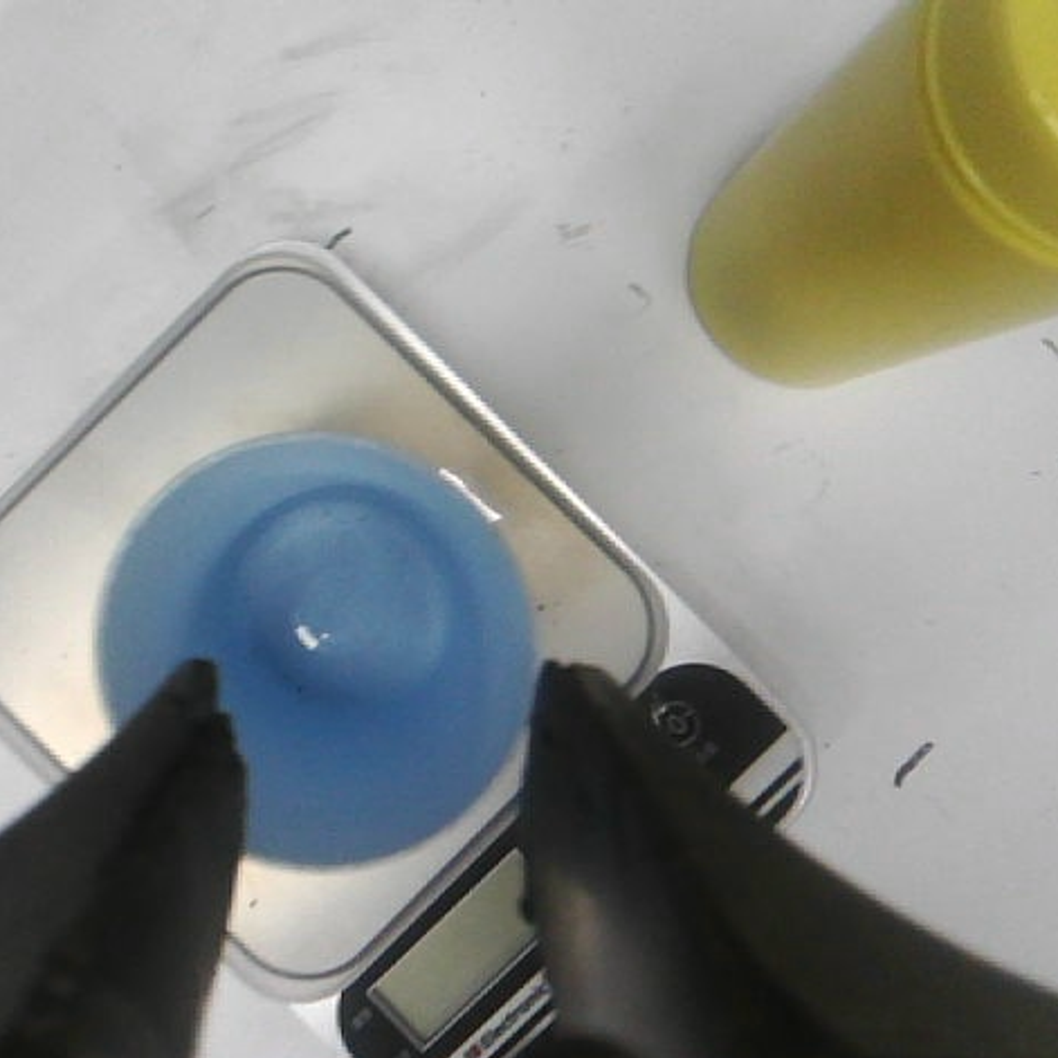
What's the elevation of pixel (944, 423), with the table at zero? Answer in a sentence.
Its height is 0.000 m.
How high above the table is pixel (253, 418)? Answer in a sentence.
Its height is 0.036 m.
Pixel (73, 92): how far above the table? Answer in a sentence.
It's 0.000 m up.
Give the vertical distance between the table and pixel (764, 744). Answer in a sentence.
Its height is 0.018 m.
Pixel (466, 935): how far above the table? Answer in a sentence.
Its height is 0.019 m.
